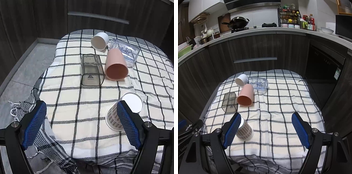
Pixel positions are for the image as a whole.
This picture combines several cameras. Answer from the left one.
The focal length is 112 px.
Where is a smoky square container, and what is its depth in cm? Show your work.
Position in the image: (92, 70)
Opposite edges: (92, 86), (92, 54)
Span in pixels = 86 - 54 = 32 px
Actual span: about 10.7 cm
Depth = focal length * actual span / span in pixels = 112 * 10.7 / 32 = 37.4 cm
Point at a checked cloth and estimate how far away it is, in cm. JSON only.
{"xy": [82, 94], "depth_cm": 32.0}
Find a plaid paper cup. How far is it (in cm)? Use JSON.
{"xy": [114, 117], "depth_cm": 22.5}
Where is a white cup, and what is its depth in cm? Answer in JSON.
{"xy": [100, 41], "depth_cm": 43.8}
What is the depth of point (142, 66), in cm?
42.0
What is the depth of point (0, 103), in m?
0.752
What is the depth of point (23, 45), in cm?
99.7
